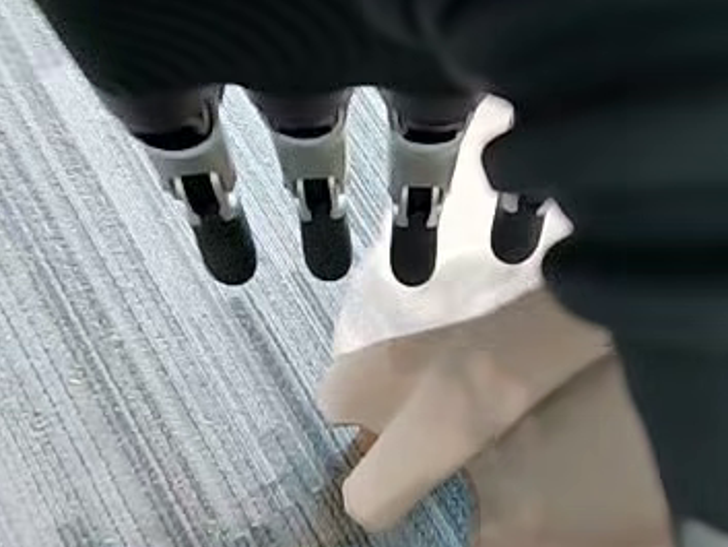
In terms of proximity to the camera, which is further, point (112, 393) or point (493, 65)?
point (112, 393)

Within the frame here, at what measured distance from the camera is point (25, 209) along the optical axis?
2.003 ft

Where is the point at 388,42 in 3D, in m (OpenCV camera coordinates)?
(0.003, -0.029, 0.084)

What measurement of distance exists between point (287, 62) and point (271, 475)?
1.735 feet

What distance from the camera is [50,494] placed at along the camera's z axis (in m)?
0.539

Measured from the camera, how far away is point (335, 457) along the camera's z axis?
0.579 meters

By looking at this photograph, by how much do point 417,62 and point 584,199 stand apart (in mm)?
39

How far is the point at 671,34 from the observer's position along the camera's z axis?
5.0 cm

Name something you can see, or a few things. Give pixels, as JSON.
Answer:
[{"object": "beige bed skirt", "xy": [528, 459]}]

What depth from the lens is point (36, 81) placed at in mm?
650

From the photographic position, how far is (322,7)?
0.078 metres

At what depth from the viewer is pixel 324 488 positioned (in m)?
0.569

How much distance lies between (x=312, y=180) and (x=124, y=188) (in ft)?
1.691

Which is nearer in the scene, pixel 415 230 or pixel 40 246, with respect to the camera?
pixel 415 230

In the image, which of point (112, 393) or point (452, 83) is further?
point (112, 393)

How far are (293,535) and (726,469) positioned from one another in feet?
1.792

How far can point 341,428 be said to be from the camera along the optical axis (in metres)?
0.591

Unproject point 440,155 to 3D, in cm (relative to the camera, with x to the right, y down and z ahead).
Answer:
(1.8, -2.8, 15.2)
